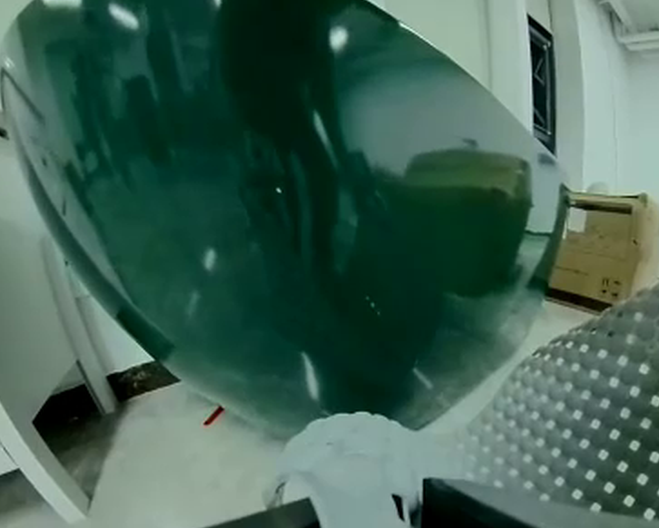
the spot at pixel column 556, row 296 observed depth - 99.4 centimetres
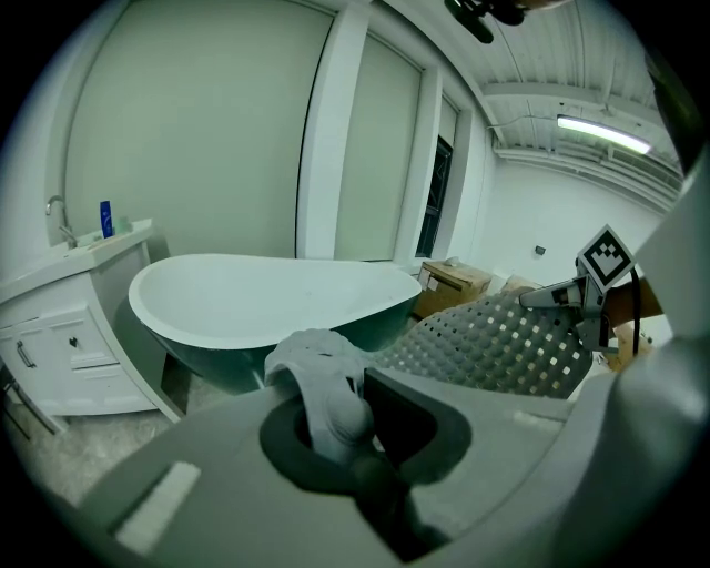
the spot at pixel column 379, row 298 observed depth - 108.0 centimetres
